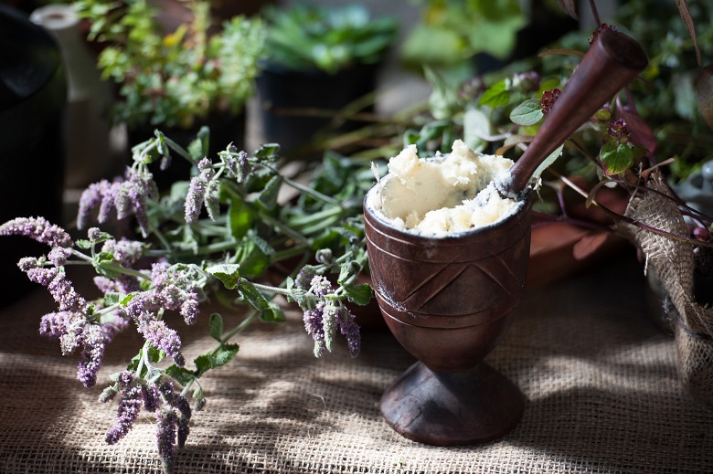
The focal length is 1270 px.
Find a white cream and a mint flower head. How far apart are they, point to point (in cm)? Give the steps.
White cream: pixel (441, 191), depth ≈ 71.1 cm
Mint flower head: pixel (330, 320), depth ≈ 70.1 cm
Gap across the image ≈ 9.5 cm
Depth gap = 71.1 - 70.1 = 1.0 cm
Distance = √(gap across the image² + depth gap²) = √(9.5² + 1.0²) = 9.6 cm
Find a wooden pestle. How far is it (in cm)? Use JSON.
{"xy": [579, 100], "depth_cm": 64.0}
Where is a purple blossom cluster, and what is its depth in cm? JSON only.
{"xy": [162, 300], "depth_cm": 71.0}
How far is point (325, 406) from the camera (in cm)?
77.1
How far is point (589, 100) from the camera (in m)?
0.639
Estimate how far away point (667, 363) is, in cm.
80.1
